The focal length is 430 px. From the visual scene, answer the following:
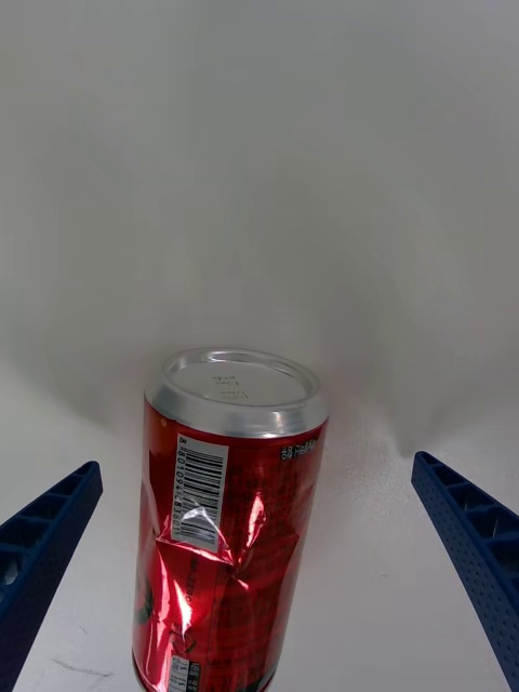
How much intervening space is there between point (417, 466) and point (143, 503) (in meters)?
0.087

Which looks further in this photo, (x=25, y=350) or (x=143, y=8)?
(x=25, y=350)

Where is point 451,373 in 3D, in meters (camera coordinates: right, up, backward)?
(0.063, -0.008, -0.137)

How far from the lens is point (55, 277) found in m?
0.147

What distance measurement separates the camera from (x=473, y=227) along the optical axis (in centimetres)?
12.3

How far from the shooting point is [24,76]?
13.0cm

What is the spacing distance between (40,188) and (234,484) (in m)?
0.114

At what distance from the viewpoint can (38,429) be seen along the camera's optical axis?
167 mm

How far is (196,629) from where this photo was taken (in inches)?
4.53

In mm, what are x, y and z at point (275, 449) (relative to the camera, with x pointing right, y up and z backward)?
(5, -23, -99)

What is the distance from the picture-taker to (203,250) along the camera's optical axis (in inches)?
5.39

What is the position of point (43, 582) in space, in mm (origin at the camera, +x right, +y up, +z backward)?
(-51, -56, -102)

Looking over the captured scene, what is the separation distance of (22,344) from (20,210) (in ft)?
0.157

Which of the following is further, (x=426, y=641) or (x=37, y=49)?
(x=426, y=641)

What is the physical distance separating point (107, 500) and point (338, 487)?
93mm

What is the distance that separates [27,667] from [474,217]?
10.91 inches

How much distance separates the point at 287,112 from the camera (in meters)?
0.122

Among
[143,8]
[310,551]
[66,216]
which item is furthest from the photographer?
[310,551]

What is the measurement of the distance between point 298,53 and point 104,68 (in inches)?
2.28

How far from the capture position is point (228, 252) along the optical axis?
5.36 inches

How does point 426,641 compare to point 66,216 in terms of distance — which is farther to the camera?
point 426,641

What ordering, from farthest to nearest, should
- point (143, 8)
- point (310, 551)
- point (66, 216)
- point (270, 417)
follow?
point (310, 551) → point (66, 216) → point (143, 8) → point (270, 417)

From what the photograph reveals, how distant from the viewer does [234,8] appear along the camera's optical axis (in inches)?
4.59
